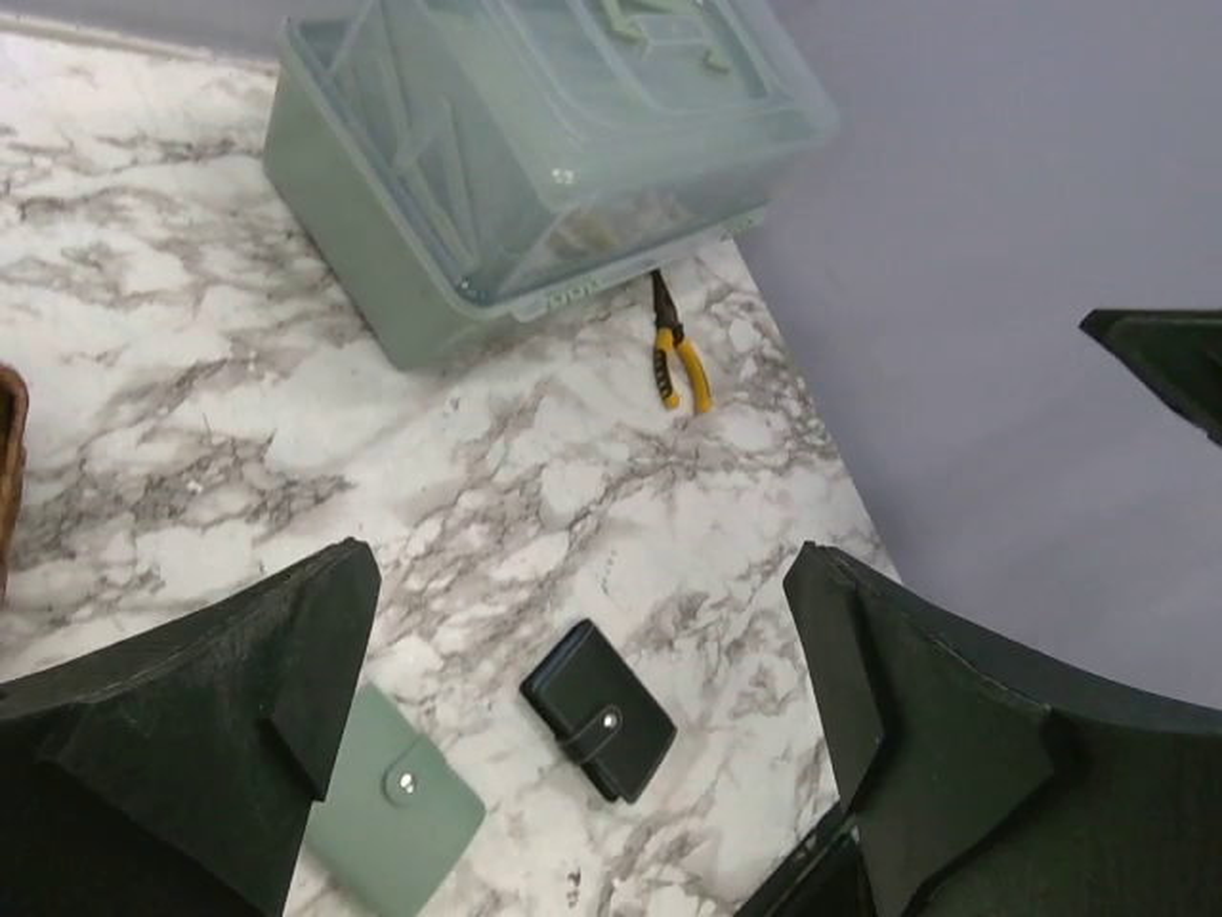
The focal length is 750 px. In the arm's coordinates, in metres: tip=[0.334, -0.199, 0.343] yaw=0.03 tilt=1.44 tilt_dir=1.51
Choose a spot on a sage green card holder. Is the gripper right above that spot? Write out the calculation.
Sage green card holder: at (401, 816)
Spot straight below the gripper: (216, 768)
Offset right in the image ≈ 0.094 m
Offset up in the image ≈ -0.017 m
Image right, in the arm's axes = (cos(yaw), sin(yaw)) = (cos(0.03), sin(0.03)) = (1.000, 0.030)
Image up, in the arm's axes = (-sin(yaw), cos(yaw)) = (-0.030, 1.000)
Move = offset right × image right + offset up × image up = 0.094 × (1.000, 0.030) + (-0.017) × (-0.030, 1.000) = (0.095, -0.014) m
New position = tip + move = (0.334, -0.199) + (0.095, -0.014) = (0.429, -0.213) m
Distance to move = √(0.095² + (-0.014)²) = 0.096 m
Lined up (within 0.02 m)? 0.096 ≥ 0.02, so no
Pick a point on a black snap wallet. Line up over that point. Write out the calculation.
Black snap wallet: at (613, 730)
Spot straight below the gripper: (216, 768)
Offset right in the image ≈ 0.230 m
Offset up in the image ≈ 0.044 m
Image right, in the arm's axes = (cos(yaw), sin(yaw)) = (cos(0.03), sin(0.03)) = (1.000, 0.030)
Image up, in the arm's axes = (-sin(yaw), cos(yaw)) = (-0.030, 1.000)
Move = offset right × image right + offset up × image up = 0.230 × (1.000, 0.030) + 0.044 × (-0.030, 1.000) = (0.229, 0.051) m
New position = tip + move = (0.334, -0.199) + (0.229, 0.051) = (0.563, -0.148) m
Distance to move = √(0.229² + 0.051²) = 0.235 m
Lined up before the move (within 0.02 m)? 0.235 ≥ 0.02, so no
